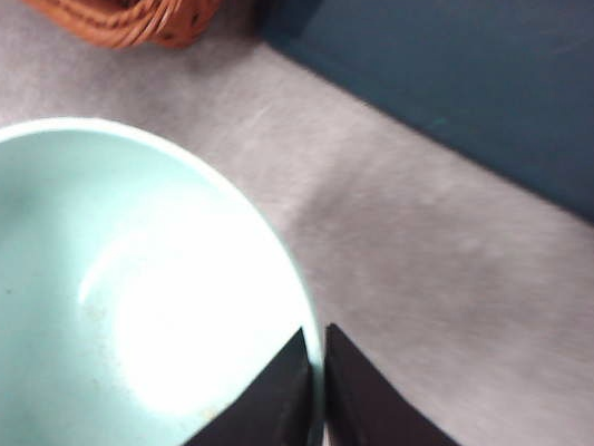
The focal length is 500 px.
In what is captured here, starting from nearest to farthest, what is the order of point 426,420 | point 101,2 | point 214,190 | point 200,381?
point 426,420 < point 214,190 < point 200,381 < point 101,2

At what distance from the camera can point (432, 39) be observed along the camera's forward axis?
0.262 m

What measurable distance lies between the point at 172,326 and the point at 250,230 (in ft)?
0.151

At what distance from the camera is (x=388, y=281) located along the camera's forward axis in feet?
0.803

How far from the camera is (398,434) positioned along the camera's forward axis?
2.94 inches

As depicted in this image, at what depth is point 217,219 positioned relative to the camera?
0.153 meters

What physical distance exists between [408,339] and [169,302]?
121 mm

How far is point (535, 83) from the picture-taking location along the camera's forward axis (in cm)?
24.5

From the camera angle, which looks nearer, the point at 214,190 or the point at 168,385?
the point at 214,190

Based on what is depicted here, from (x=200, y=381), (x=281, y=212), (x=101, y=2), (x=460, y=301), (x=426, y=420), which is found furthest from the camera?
(x=101, y=2)

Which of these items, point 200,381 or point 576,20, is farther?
point 576,20

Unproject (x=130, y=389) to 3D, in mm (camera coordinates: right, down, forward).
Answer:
(-54, 55, 168)

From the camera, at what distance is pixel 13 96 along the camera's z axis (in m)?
0.325

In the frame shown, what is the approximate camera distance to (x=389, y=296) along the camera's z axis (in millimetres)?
243

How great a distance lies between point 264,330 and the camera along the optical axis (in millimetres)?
156

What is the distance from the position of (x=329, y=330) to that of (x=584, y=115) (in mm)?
191

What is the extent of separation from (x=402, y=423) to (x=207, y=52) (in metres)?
0.266

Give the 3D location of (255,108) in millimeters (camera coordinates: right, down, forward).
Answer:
(-23, -64, 283)

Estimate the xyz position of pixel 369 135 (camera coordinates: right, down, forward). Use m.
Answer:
(0.038, -0.046, 0.264)

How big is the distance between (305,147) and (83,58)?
158 millimetres

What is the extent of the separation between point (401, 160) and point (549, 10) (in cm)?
10.6

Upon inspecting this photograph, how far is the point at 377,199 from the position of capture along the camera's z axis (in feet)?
0.838

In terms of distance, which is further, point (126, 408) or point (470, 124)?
point (470, 124)
